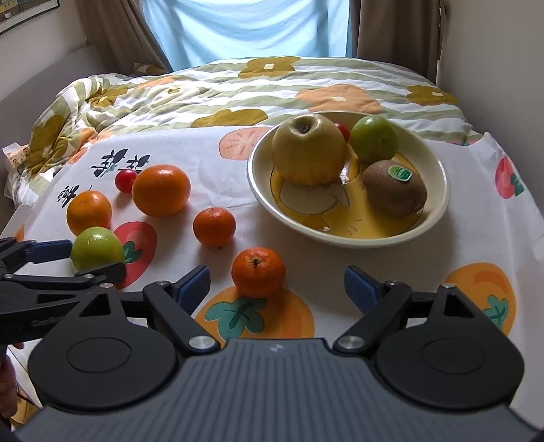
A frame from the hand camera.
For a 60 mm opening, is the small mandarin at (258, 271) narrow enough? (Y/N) Y
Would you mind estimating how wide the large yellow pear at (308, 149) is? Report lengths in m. 0.069 m wide.
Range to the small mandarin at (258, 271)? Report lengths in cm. Around 16.9 cm.
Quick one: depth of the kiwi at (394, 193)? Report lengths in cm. 19.1 cm, roughly.
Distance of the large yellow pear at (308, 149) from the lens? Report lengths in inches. Its depth is about 8.4 in.
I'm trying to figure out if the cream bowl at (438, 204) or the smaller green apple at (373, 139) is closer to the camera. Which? Closer: the cream bowl
